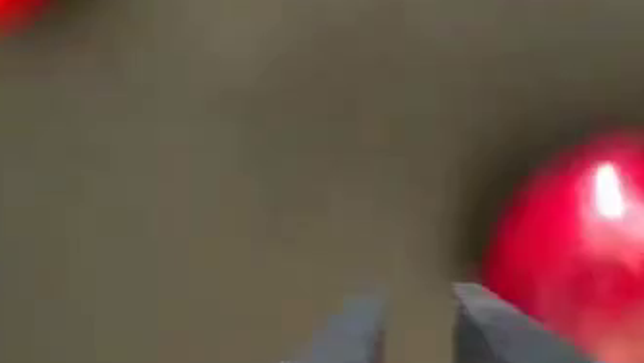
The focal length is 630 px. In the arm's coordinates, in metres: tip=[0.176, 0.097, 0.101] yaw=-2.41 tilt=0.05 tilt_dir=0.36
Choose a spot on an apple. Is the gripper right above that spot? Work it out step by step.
Apple: pixel (612, 261)
Going straight down, the gripper lands at: (417, 149)
Error right in the image ≈ 0.059 m
Error up in the image ≈ -0.024 m
Image right, in the arm's axes = (cos(yaw), sin(yaw)) = (cos(-2.41), sin(-2.41)) = (-0.744, -0.668)
Image up, in the arm's axes = (-sin(yaw), cos(yaw)) = (0.668, -0.744)
Move = error right · image right + error up · image up = 0.059 · (-0.744, -0.668) + (-0.024) · (0.668, -0.744) = (-0.060, -0.022) m
Goal = tip + move = (0.176, 0.097) + (-0.060, -0.022) = (0.116, 0.075) m
Distance to move = √((-0.060)² + (-0.022)²) = 0.064 m
Lined up (within 0.02 m)? 0.064 ≥ 0.02, so no
